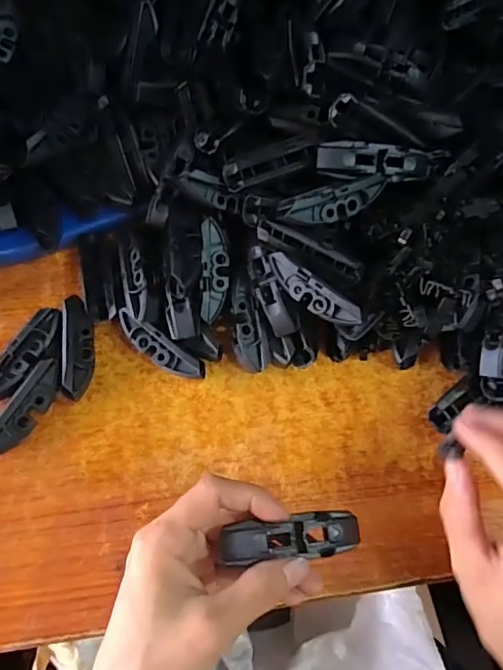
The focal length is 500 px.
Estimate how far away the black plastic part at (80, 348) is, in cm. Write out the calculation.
Edge pixels: (77, 295), (75, 400)
Actual span ≈ 7.2 cm
Span in the image = sqrt((77 - 75)^2 + (400 - 295)^2) = 105 px
Depth = focal length * actual span / span in the image = 500 * 7.2 / 105 = 34.3 cm
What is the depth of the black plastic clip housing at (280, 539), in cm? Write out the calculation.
Edge pixels: (216, 547), (359, 529)
Actual span ≈ 7.2 cm
Span in the image = sqrt((359 - 216)^2 + (547 - 529)^2) = 144 px
Depth = focal length * actual span / span in the image = 500 * 7.2 / 144 = 25.0 cm
